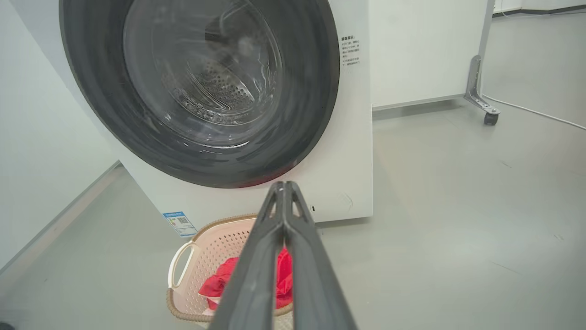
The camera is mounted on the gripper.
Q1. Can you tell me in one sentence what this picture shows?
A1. A gripper points toward a basket holding red fabric, on a grey floor in front of a white front-loading washing machine.

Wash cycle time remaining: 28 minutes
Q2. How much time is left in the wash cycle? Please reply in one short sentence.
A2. There are 28 minutes left in the wash cycle.

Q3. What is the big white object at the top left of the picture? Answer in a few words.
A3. A front-loading washing machine

Q4. Would the basket located at (215,239) be more than 30 cm from the camera in this shot?
A4. yes

Q5. Calculate the distance from the spot at (67,62) to the basket located at (215,239). Measure in cm. Round it. Number only.
A5. 48

Q6. Of the spot at (44,220) and the spot at (67,62), which is a longer way from the camera?
A6. spot at (44,220)

Q7. Checking: how far is the spot at (258,140) from my camera right now in cm? Round it. Number only.
A7. 50

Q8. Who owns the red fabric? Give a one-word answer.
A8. Unknown

